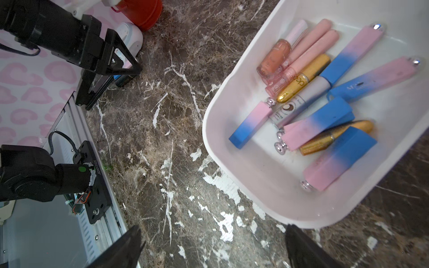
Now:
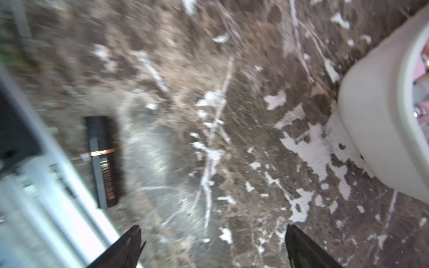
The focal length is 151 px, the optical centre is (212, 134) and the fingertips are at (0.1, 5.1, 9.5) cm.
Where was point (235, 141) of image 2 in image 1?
[179, 184]
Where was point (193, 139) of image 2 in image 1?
[160, 187]
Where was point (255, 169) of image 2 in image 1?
[191, 200]
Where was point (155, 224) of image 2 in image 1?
[147, 242]
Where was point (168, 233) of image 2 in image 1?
[153, 249]
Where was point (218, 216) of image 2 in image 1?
[176, 236]
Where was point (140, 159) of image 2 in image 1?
[140, 202]
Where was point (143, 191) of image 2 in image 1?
[142, 221]
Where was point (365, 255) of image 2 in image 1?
out of view
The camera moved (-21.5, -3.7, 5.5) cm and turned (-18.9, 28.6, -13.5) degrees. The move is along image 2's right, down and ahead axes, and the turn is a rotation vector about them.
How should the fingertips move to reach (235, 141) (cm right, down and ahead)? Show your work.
Same point in image 1: (179, 184)
Lens distortion: small
Without the rotation = (179, 184) rotated by (18.9, -28.6, 13.5) degrees = (77, 117)
Parallax in x = 77 - 235 = -158 px
Pixels from centre = 77 - 212 = -135 px
Depth = (focal length * move right - pixels from centre * move ahead) / parallax = (151 * (-21.5) - (-135) * 5.5) / (-158) = (-3246.5 - (-742.5)) / (-158) = -2504 / (-158) = 15.8 cm
Right of the camera = (x - centre x) * depth / focal length = (235 - 212) * 15.8 / 151 = 2.4 cm
Down from the camera = (y - centre y) * depth / focal length = (141 - 134) * 15.8 / 151 = 0.7 cm
From the fingertips = (right, down, depth) - fingertips = (2.4, 0.7, 15.8) - (0.1, 5.1, 9.5) = (2.3, -4.4, 6.3) cm
Between the fingers? no
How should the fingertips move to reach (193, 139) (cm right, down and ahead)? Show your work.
Same point in image 1: (160, 187)
Lens distortion: small
Without the rotation = (160, 187) rotated by (18.9, -28.6, 13.5) degrees = (44, 116)
Parallax in x = 44 - 193 = -149 px
Pixels from centre = 44 - 212 = -168 px
Depth = (focal length * move right - pixels from centre * move ahead) / parallax = (151 * (-21.5) - (-168) * 5.5) / (-149) = (-3246.5 - (-924)) / (-149) = -2322.5 / (-149) = 15.6 cm
Right of the camera = (x - centre x) * depth / focal length = (193 - 212) * 15.6 / 151 = -2.0 cm
Down from the camera = (y - centre y) * depth / focal length = (139 - 134) * 15.6 / 151 = 0.5 cm
From the fingertips = (right, down, depth) - fingertips = (-2.0, 0.5, 15.6) - (0.1, 5.1, 9.5) = (-2.1, -4.6, 6.1) cm
Between the fingers? no
